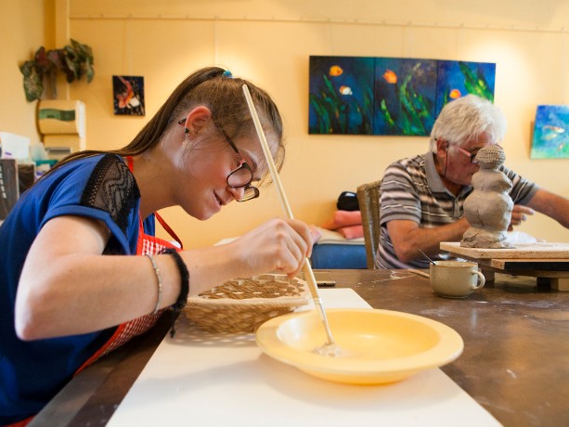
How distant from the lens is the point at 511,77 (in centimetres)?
428

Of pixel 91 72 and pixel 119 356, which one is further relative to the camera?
pixel 91 72

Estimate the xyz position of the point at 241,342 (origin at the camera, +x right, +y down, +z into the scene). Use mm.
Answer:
(-76, 228, 791)

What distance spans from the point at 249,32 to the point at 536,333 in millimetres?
3889

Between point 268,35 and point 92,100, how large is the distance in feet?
5.68

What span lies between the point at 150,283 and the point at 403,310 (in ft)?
2.02

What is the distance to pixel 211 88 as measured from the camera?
1.01 meters

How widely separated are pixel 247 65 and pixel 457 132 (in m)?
2.67

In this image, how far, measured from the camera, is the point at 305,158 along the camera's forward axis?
424 cm

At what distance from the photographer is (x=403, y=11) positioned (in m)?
4.17

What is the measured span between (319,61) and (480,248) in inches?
123

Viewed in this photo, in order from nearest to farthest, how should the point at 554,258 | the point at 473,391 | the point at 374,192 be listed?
the point at 473,391 < the point at 554,258 < the point at 374,192

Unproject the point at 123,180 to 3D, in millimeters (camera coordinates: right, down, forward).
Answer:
(-289, -59, 807)

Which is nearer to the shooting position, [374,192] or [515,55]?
[374,192]

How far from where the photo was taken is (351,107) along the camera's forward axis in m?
4.11

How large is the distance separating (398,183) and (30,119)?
3185 mm

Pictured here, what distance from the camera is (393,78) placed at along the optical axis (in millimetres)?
4098

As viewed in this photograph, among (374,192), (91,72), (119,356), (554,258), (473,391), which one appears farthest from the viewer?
(91,72)

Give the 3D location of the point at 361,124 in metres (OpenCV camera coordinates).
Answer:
(0.72, -0.83, 4.15)

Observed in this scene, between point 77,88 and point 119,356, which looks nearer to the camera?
point 119,356

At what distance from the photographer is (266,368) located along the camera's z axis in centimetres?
66

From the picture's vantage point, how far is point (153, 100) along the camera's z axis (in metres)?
4.18

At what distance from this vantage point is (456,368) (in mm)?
663
